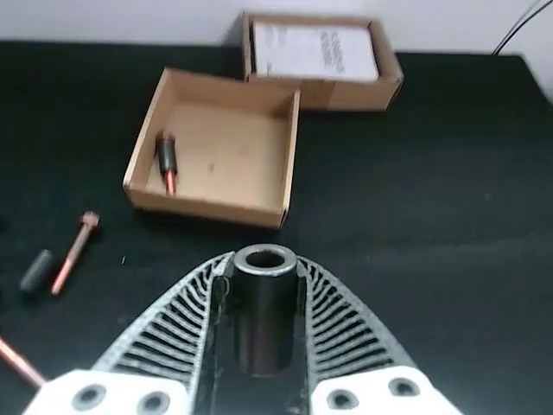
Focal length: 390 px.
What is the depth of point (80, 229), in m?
0.391
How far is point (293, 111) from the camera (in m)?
0.447
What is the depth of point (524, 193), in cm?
46.8
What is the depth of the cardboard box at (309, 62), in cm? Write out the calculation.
True size ≈ 19.4 cm
Edges: (243, 59), (399, 66)
Apparent size = √((399 − 243)² + (66 − 59)²) = 156 px
Distance = focal length × true size / apparent size = 390 × 19.4 / 156 = 48.5 cm
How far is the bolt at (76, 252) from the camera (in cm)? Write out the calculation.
True size ≈ 7.8 cm
Edges: (59, 292), (93, 213)
Apparent size = √((93 − 59)² + (292 − 213)²) = 86 px
Distance = focal length × true size / apparent size = 390 × 7.8 / 86 = 35.4 cm
